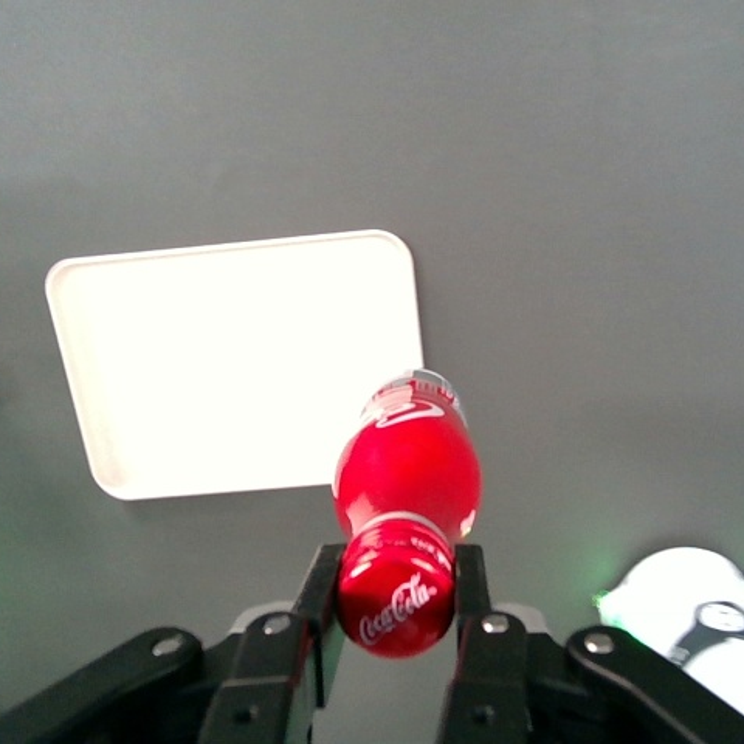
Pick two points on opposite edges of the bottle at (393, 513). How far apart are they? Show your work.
Actual size ≈ 4.2 cm
Edge pixels: (337, 513), (475, 513)
Size in the image = 475 - 337 = 138 px
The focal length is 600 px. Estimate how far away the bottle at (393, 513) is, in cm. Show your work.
Depth = focal length · actual size / size in the image = 600 · 4.2 / 138 = 18.3 cm
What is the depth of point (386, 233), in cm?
55.4
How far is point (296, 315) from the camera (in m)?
0.583
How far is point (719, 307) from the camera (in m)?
0.570
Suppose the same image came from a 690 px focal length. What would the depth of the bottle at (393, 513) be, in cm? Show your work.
Depth = focal length · actual size / size in the image = 690 · 4.2 / 138 = 21.0 cm
